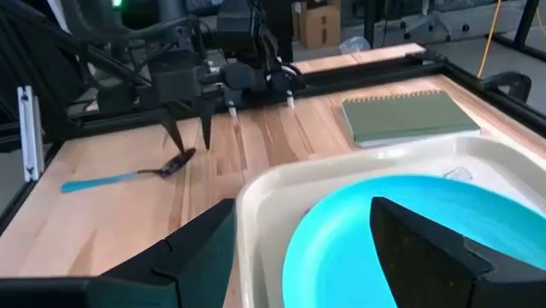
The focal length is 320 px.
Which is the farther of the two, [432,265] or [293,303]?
[293,303]

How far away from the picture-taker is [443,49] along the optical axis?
9.643 feet

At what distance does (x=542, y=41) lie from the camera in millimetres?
2852

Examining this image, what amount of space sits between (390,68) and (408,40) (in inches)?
114.91

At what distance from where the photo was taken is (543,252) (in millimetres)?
274

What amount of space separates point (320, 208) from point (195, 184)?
190 mm

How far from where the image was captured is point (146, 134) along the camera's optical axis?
1.825 feet

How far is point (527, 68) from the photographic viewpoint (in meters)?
2.47

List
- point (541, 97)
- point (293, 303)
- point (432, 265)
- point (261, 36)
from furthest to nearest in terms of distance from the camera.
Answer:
point (541, 97) > point (261, 36) > point (293, 303) > point (432, 265)

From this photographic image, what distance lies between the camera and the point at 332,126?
1.665 ft

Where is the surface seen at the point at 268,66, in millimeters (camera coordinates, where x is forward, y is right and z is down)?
(580, -8, -158)

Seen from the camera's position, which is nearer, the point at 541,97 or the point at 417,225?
the point at 417,225

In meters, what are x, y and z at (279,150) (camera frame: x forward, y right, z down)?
(0.475, 0.010, -0.005)

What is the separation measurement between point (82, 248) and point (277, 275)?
0.23 m

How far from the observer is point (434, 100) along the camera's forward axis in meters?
0.53

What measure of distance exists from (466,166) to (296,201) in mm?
222

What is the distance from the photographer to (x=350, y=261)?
0.987 ft

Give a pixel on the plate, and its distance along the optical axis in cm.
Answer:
[350,249], 31.0 cm
